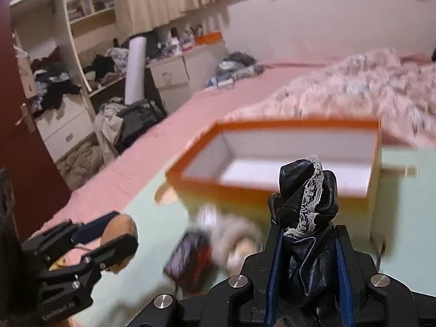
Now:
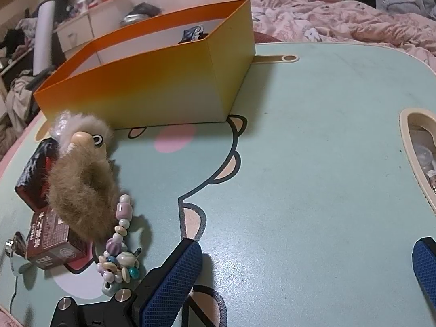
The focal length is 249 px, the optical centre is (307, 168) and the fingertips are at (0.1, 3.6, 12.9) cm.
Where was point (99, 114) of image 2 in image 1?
[248, 215]
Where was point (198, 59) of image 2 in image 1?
[360, 206]
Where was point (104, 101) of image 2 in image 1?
[253, 206]
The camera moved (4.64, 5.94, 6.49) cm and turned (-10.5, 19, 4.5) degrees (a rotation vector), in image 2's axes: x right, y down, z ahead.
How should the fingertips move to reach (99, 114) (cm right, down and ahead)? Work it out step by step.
Match in image 1: (248, 215)
Lens distortion: too large to triangulate
Depth by eye ≈ 16.3 cm
Right of the camera ≈ -19.0 cm
Down from the camera ≈ -5.0 cm
From the fingertips = (right, down, depth) − fingertips = (-19.0, -5.0, 16.3) − (0.1, 3.6, 12.9) = (-19.1, -8.6, 3.4) cm
Between the fingers? no
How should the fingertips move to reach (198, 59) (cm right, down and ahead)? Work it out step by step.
Match in image 1: (360, 206)
Lens distortion: too large to triangulate
Depth by eye ≈ 13.7 cm
Right of the camera ≈ -7.0 cm
Down from the camera ≈ -7.0 cm
From the fingertips = (right, down, depth) − fingertips = (-7.0, -7.0, 13.7) − (0.1, 3.6, 12.9) = (-7.1, -10.6, 0.8) cm
Between the fingers? no
